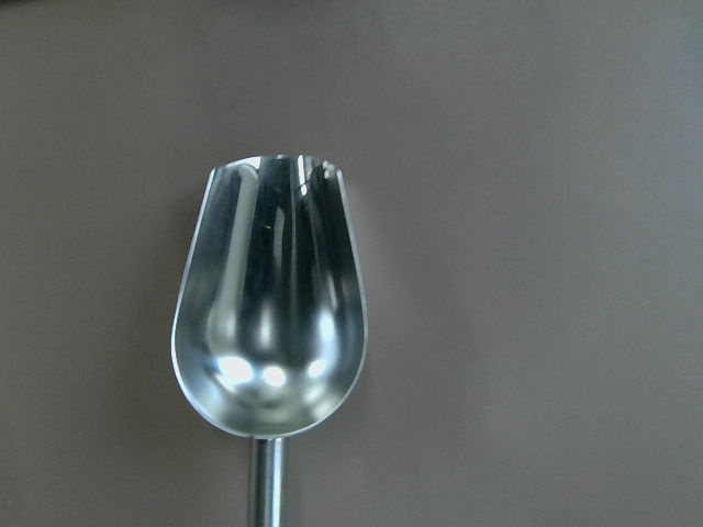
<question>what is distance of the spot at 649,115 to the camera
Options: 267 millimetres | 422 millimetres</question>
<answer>267 millimetres</answer>
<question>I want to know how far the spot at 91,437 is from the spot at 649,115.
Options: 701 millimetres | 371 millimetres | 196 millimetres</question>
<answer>371 millimetres</answer>
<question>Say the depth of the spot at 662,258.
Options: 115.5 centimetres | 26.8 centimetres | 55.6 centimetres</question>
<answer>26.8 centimetres</answer>
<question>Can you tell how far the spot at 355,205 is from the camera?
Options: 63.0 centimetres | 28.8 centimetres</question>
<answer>28.8 centimetres</answer>
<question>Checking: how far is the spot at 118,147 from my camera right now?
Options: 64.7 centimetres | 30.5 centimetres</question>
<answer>30.5 centimetres</answer>
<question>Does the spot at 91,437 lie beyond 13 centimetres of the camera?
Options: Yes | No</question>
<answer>Yes</answer>
